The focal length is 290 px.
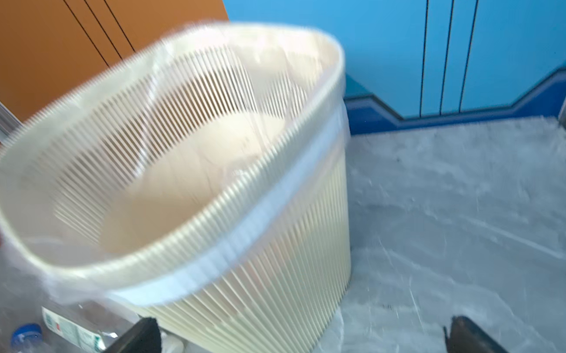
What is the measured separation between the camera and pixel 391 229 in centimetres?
44.1

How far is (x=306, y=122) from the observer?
0.177 meters

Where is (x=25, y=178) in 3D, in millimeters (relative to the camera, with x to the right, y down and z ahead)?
(-206, 1, 250)

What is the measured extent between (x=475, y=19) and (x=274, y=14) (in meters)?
0.324

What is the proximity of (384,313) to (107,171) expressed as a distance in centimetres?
36.2

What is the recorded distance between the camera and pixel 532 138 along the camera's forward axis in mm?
478

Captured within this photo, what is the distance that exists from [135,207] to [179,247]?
9.60 inches

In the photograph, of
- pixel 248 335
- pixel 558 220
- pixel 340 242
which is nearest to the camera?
pixel 248 335

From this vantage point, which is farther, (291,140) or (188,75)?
(188,75)

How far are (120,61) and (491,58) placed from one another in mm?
684

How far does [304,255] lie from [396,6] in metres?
0.402

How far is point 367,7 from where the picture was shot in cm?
45.0

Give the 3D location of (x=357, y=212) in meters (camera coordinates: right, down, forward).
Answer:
(0.125, 0.056, 0.481)

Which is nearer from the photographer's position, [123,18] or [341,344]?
[341,344]

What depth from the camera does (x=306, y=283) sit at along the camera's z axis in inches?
10.98

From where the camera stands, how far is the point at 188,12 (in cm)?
50.0

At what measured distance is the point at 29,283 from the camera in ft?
1.897

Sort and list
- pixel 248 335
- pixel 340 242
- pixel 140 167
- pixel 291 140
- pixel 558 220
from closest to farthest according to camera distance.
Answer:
pixel 291 140
pixel 248 335
pixel 340 242
pixel 140 167
pixel 558 220

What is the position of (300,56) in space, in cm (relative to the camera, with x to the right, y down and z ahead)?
(1.7, -10.9, 27.8)

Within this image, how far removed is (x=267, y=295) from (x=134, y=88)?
9.87 inches

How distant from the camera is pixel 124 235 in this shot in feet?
1.102

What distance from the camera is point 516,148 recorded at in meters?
0.475

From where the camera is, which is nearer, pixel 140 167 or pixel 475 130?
pixel 140 167
